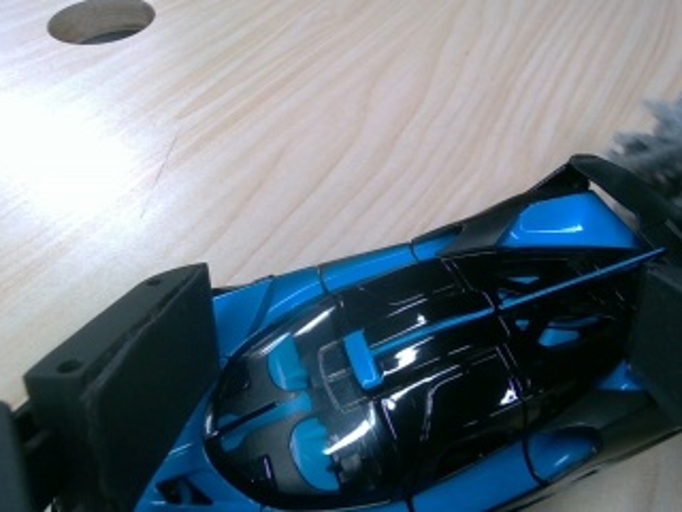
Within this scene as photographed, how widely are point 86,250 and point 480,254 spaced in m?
0.122

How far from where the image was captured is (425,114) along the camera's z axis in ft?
0.621

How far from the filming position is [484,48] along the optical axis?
0.220 metres

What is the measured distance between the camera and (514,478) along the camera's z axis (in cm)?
8.5

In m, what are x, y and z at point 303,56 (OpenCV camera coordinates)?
(-0.017, -0.093, 0.217)

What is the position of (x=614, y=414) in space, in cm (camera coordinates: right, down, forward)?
(5.2, 3.0, 8.3)

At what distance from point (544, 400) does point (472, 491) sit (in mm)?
22

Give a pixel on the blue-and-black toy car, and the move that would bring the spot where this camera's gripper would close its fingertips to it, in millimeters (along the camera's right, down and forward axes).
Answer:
[416,361], offset (-5, 11, -31)

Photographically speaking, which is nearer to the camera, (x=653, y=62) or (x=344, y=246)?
(x=344, y=246)

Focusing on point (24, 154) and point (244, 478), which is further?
point (24, 154)

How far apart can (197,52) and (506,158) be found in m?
0.149

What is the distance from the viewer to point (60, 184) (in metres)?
0.168

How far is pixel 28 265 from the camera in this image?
0.484 ft

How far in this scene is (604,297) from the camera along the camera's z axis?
0.087 metres

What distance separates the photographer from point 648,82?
0.202 meters

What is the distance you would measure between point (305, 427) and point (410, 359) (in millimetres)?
26

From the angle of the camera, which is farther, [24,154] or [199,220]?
[24,154]

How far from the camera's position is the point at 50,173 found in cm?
17.2
